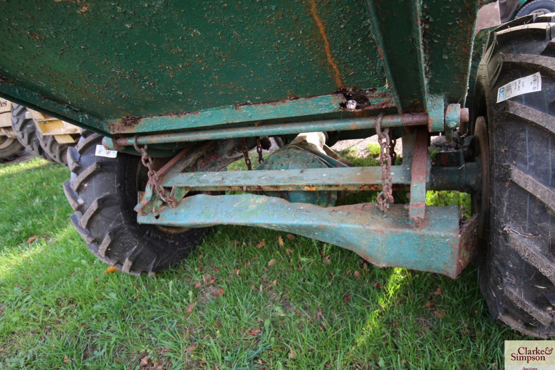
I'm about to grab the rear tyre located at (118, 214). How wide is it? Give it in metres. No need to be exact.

About 0.3 m.

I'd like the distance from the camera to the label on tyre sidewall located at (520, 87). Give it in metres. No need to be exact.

About 1.0 m.

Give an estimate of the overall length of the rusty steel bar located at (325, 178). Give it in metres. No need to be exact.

About 1.1 m.

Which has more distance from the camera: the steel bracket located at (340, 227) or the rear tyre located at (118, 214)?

The rear tyre.

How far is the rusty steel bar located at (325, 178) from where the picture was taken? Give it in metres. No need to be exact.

About 1.3 m.

